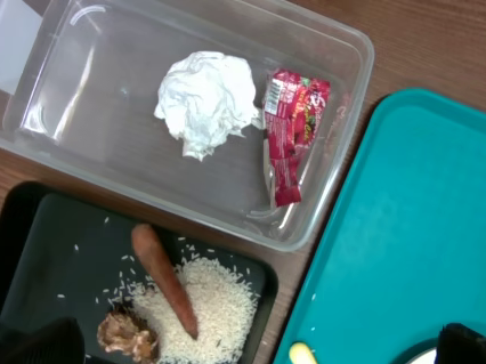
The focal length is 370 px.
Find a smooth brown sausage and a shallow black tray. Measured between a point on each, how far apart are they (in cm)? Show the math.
Smooth brown sausage: pixel (147, 244), depth ≈ 35.9 cm
Shallow black tray: pixel (35, 268), depth ≈ 38.1 cm
Difference in the image plane ≈ 12.7 cm
Depth difference = 38.1 - 35.9 = 2.2 cm
Total distance = √(difference in the image plane² + depth difference²) = √(12.7² + 2.2²) = 12.9 cm
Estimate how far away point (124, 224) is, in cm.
38.4
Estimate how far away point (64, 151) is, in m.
0.38
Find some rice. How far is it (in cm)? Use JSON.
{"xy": [218, 291], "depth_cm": 38.4}
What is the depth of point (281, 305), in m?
0.39
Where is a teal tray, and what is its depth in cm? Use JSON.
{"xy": [474, 239], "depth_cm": 39.7}
